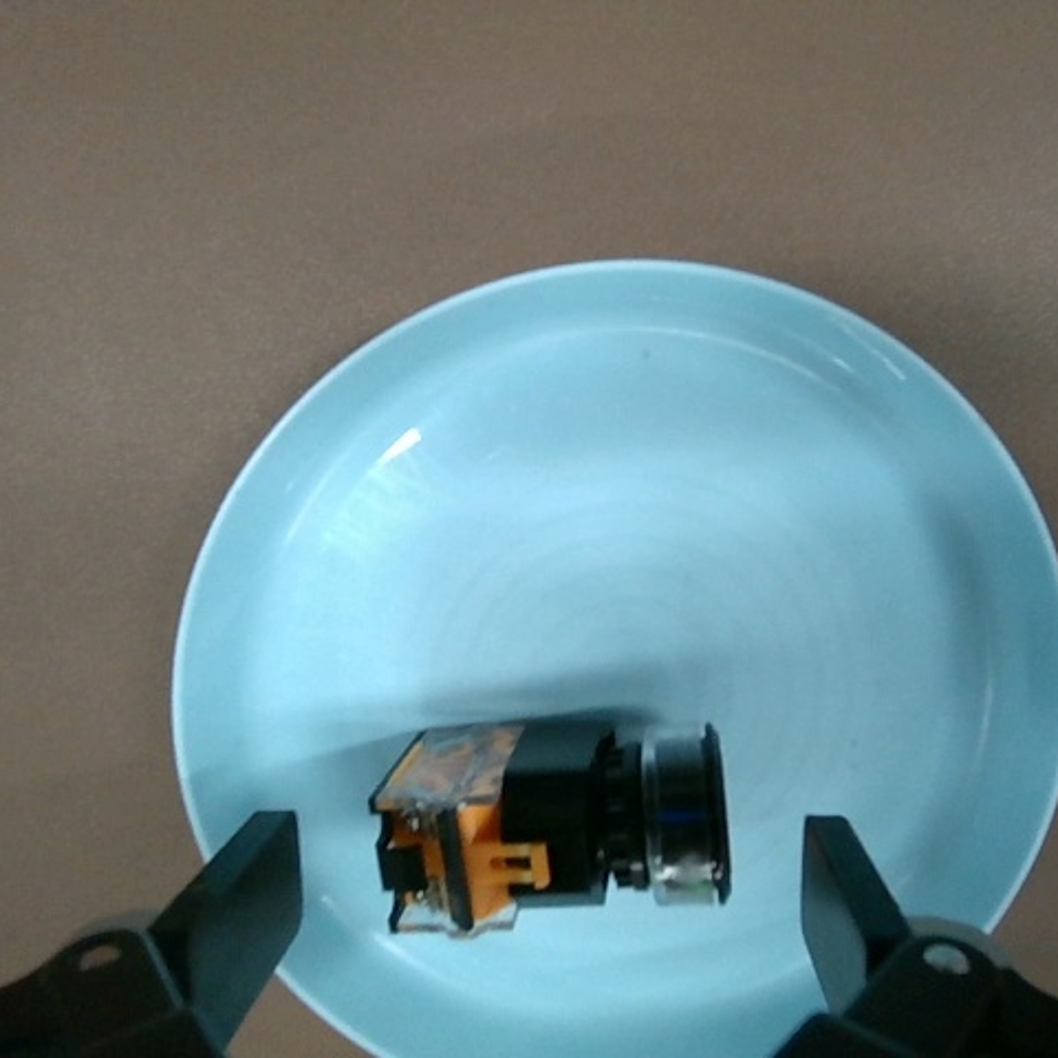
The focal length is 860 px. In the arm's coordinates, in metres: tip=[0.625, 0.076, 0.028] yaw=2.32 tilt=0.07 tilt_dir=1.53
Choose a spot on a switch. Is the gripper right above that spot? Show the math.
Switch: at (547, 884)
Spot straight below the gripper: (550, 861)
Offset right in the picture ≈ -0.001 m
Offset up in the picture ≈ -0.001 m
Picture right, in the arm's axes = (cos(yaw), sin(yaw)) = (cos(2.32), sin(2.32)) = (-0.681, 0.732)
Picture up, in the arm's axes = (-sin(yaw), cos(yaw)) = (-0.732, -0.681)
Move = offset right * picture right + offset up * picture up = -0.001 * (-0.681, 0.732) + (-0.001) * (-0.732, -0.681) = (0.001, 0.000) m
Goal = tip + move = (0.625, 0.076) + (0.001, 0.000) = (0.626, 0.076) m
Distance to move = sqrt(0.001^2 + 0.000^2) = 0.001 m
Lined up (within 0.02 m)? 0.001 < 0.02, so yes
